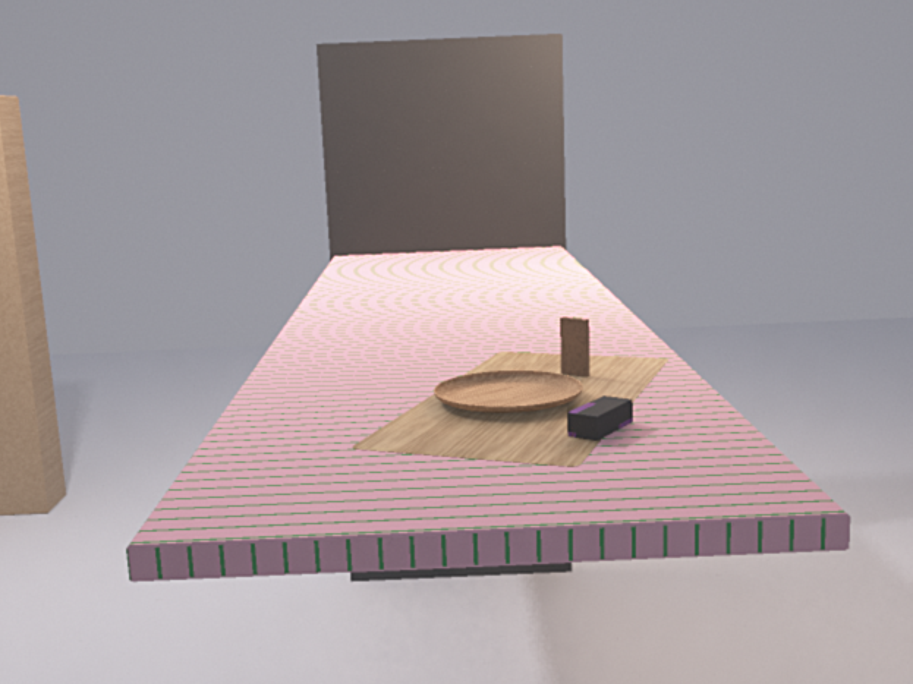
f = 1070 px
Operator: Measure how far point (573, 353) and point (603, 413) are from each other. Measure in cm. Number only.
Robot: 25.4
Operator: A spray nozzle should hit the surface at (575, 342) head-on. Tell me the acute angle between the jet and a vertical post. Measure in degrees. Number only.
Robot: 90
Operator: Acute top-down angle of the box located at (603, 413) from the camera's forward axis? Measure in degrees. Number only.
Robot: 36
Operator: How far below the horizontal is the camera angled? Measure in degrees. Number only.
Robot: 12
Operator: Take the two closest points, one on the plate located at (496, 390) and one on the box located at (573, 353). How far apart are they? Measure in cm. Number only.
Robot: 4.8
